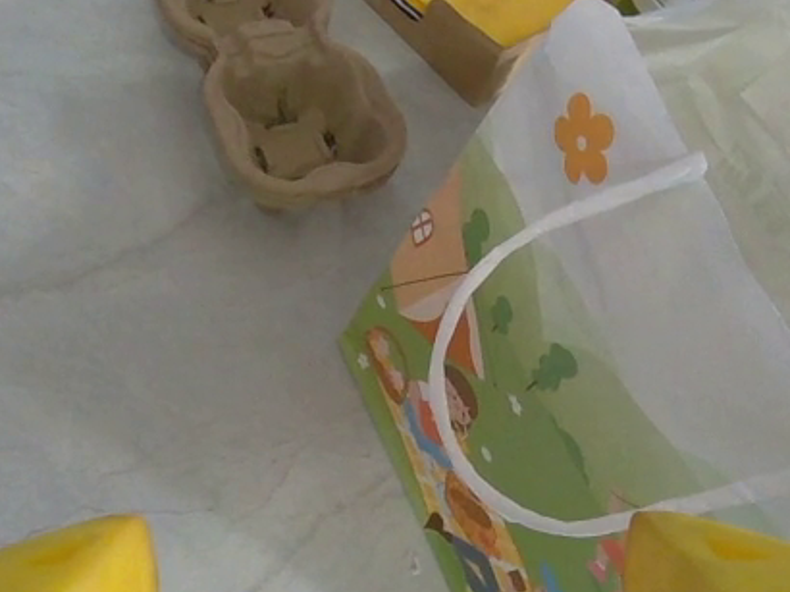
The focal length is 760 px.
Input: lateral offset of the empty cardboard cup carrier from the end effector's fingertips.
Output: Left: 6.4 cm
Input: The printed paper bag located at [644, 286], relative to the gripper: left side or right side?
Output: Right
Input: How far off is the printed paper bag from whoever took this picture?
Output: 19.7 cm
